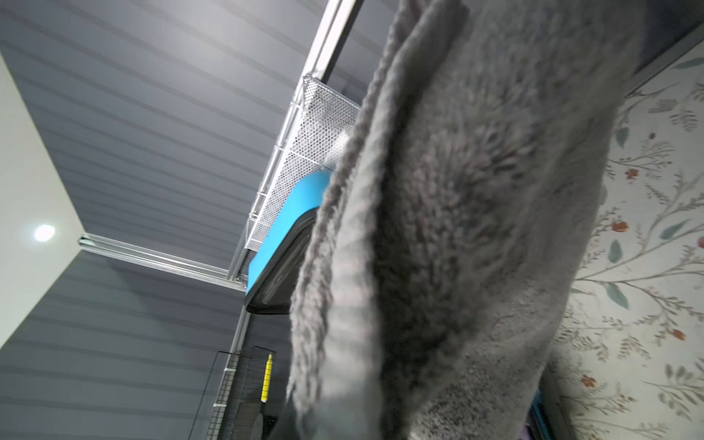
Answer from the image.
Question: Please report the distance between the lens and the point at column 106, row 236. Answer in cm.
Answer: 81.4 centimetres, roughly.

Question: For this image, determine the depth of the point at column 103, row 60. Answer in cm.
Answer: Estimated at 42.9 centimetres.

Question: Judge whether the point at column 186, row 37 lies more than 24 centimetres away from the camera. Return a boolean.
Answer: True

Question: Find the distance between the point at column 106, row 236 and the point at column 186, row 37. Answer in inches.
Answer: Just about 29.4 inches.

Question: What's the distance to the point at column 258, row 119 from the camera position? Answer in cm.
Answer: About 50.3 centimetres.

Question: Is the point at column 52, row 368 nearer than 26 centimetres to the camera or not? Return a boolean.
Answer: False

